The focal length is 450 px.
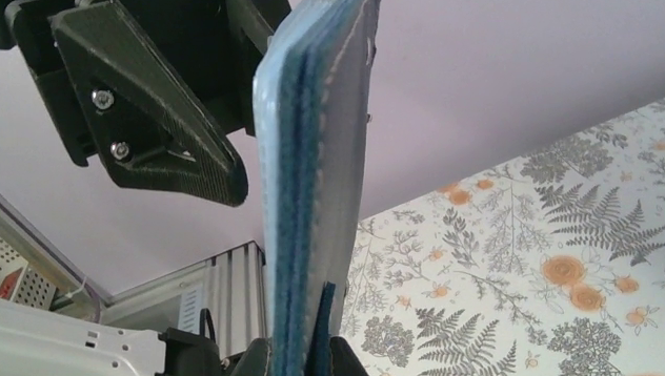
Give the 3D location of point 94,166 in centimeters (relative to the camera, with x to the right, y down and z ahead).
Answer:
(-33.5, -3.0, 60.7)

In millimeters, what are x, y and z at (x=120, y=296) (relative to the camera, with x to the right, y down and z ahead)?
(-366, 188, 745)

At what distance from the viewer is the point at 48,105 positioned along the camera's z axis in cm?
15.7

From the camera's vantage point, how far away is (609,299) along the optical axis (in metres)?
0.464

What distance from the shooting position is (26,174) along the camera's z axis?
59.4cm

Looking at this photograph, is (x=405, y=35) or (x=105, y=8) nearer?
(x=105, y=8)

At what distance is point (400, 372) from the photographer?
0.479 m

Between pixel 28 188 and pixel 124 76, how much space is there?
1.995 feet

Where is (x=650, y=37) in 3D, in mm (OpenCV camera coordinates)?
(425, -202, 644)

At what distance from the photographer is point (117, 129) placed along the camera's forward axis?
154mm

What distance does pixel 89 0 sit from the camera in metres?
0.140

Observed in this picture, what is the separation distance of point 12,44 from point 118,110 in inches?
4.04

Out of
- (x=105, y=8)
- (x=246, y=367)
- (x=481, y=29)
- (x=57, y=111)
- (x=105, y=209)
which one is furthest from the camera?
(x=105, y=209)

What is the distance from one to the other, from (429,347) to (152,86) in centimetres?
44.4

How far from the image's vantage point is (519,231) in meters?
0.566

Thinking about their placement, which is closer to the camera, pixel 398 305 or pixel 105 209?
pixel 398 305

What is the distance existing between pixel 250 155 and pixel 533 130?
0.418m

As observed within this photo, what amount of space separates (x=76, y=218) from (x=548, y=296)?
63.7 centimetres

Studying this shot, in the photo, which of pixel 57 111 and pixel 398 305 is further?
pixel 398 305

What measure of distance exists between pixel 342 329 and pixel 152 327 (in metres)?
0.309

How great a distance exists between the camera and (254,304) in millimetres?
627

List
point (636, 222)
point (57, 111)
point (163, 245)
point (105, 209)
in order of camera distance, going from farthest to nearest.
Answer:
point (163, 245)
point (105, 209)
point (636, 222)
point (57, 111)

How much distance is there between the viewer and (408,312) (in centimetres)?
53.3
